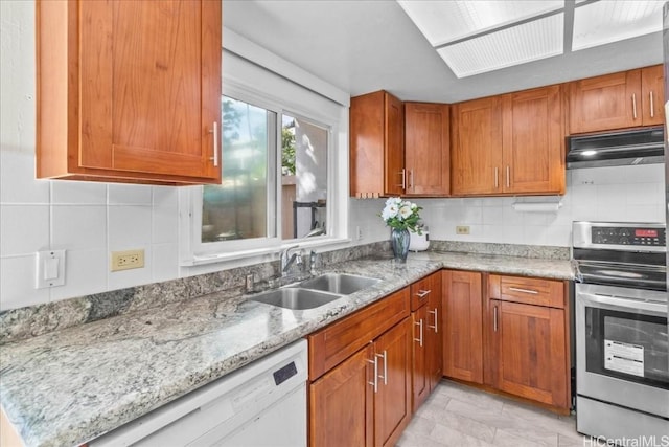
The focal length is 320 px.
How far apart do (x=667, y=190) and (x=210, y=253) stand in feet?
5.74

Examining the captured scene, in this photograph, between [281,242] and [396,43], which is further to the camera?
[281,242]

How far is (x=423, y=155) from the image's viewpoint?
272 centimetres

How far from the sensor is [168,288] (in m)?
1.40

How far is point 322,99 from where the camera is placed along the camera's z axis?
2359 millimetres

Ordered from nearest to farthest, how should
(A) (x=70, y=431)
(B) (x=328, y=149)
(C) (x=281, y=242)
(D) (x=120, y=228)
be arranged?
1. (A) (x=70, y=431)
2. (D) (x=120, y=228)
3. (C) (x=281, y=242)
4. (B) (x=328, y=149)

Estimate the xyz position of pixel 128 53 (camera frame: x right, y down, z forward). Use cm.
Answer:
(-60, -49, 94)

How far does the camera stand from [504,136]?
2525 millimetres

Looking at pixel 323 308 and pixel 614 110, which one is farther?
pixel 614 110

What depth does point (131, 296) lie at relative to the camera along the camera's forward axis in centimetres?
127

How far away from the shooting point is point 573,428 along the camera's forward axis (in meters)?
1.97

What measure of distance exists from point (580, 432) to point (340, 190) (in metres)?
2.18

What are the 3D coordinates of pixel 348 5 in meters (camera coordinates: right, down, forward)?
(0.06, -0.96, 1.43)

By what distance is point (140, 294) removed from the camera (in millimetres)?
1302

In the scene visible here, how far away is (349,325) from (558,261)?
6.54ft

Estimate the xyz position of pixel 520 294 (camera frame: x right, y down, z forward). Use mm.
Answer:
(1238, 474, 2166)

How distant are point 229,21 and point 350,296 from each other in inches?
55.7

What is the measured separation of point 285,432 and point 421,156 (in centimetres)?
225

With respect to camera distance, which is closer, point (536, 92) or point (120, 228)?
point (120, 228)

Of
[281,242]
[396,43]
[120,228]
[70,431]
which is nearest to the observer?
[70,431]

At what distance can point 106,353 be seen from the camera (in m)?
0.91

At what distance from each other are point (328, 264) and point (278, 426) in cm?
138

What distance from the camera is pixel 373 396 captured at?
1.54 meters
